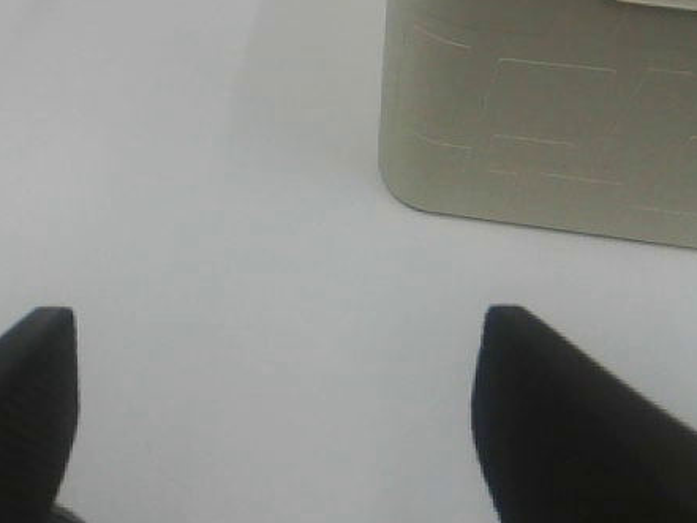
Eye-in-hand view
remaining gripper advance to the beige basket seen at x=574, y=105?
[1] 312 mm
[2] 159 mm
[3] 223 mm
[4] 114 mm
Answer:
3
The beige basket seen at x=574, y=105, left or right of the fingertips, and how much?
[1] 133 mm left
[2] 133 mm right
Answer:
2
